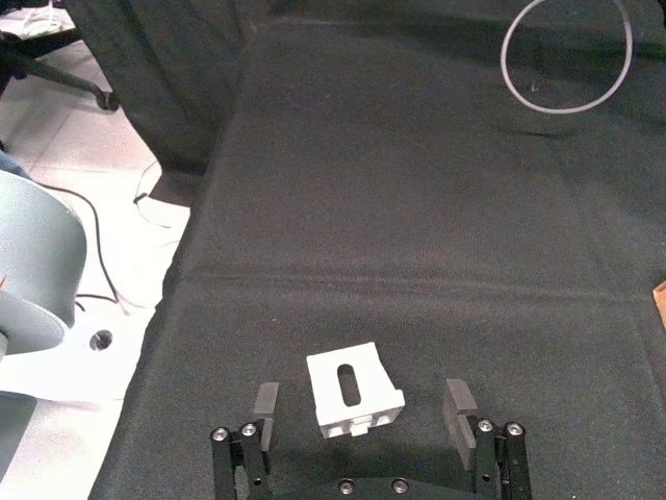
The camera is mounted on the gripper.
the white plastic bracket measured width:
33 mm.
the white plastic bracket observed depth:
160 mm.
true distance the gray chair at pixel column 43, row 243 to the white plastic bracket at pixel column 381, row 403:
222 mm.
